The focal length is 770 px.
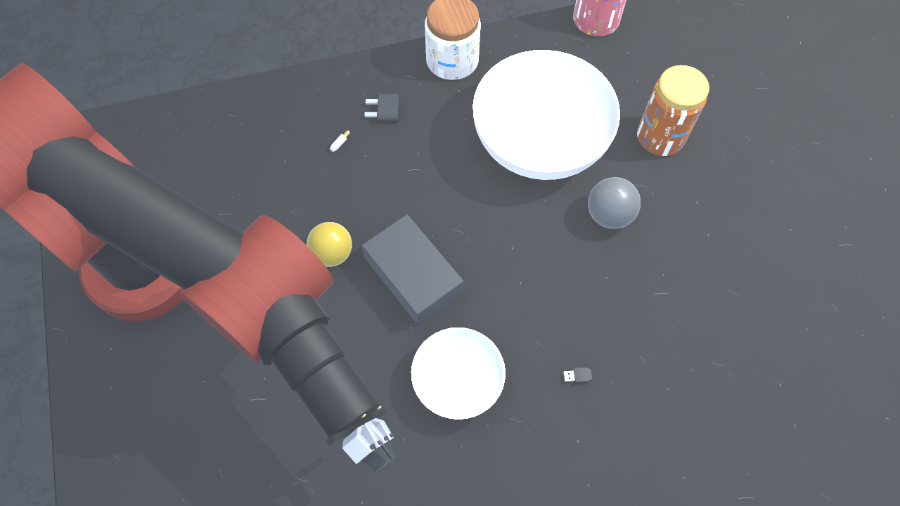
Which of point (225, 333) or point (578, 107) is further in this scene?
point (578, 107)

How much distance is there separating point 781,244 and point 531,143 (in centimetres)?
35.5

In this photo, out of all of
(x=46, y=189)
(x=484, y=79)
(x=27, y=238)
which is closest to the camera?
(x=46, y=189)

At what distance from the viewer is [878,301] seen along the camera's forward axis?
38.22 inches

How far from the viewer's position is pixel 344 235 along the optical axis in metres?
0.957

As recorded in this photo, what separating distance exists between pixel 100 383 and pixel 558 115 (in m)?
0.690

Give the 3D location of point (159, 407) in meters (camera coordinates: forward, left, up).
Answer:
(0.914, 0.345, -0.185)

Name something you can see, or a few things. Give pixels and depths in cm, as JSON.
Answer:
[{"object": "jar", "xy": [673, 109], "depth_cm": 96.4}]

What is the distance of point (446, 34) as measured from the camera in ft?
3.355

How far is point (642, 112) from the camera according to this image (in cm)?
108.9

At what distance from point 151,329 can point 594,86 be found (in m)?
0.659

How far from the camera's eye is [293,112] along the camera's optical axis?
42.83 inches

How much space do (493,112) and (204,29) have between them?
1.300 meters

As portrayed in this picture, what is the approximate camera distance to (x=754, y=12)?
1.164m

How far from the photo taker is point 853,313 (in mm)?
965

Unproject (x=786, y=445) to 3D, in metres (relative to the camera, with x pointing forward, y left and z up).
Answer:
(0.897, -0.393, -0.226)

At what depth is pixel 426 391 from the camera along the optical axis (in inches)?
35.81

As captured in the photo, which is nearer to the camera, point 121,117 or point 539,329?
point 539,329
